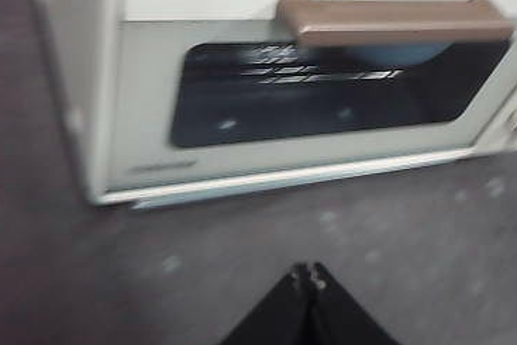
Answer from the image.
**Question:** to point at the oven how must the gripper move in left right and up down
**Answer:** Depth aside, aligning with the oven needs a move of 16 millimeters right and 30 millimeters up.

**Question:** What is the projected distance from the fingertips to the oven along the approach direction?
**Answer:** Along where the gripper points, the separation between its tips and the oven is 227 millimeters.

